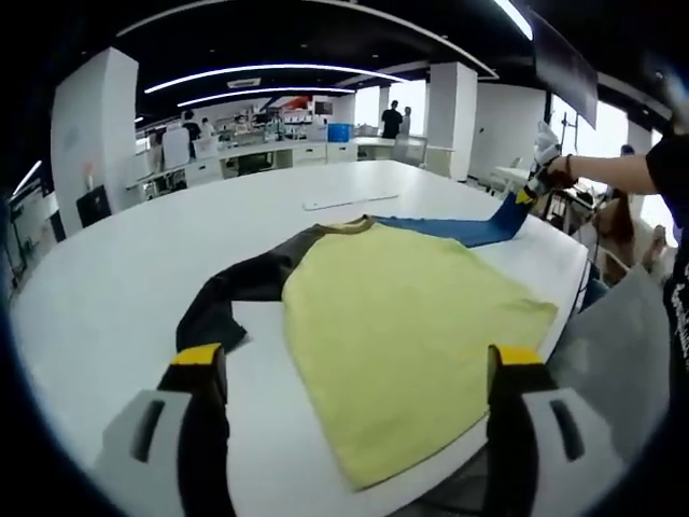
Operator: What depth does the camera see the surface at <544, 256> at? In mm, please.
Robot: About 414 millimeters from the camera.
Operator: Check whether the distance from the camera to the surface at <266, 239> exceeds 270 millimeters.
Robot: yes
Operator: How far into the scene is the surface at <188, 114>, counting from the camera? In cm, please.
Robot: Approximately 289.2 centimeters.
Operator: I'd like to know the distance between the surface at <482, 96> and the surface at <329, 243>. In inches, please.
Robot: Best guess: 231.4 inches.
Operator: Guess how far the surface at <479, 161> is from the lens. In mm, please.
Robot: It's 4532 millimeters away.
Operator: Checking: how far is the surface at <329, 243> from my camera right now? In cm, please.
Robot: Looks like 41.4 centimeters.
